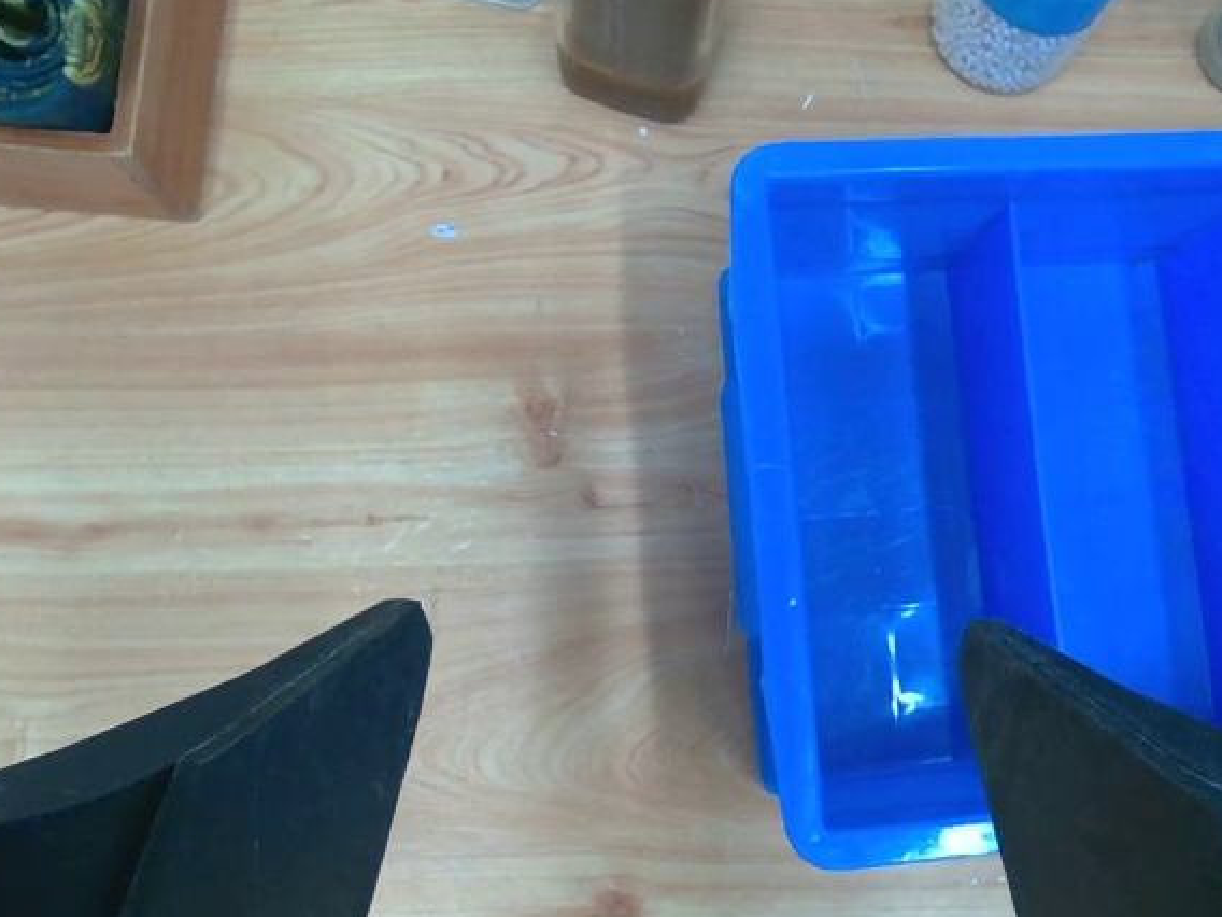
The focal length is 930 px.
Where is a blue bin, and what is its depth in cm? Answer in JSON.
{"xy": [1156, 399], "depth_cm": 34.6}
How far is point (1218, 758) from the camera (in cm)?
8.8
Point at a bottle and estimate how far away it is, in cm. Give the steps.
Location: (635, 35)
Edge pixels: (560, 57), (713, 57)
Size in the image = 713 - 560 = 153 px
True size ~ 5.4 cm
Depth = focal length * true size / size in the image = 930 * 5.4 / 153 = 32.8 cm
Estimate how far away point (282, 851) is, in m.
0.100
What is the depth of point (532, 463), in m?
0.331
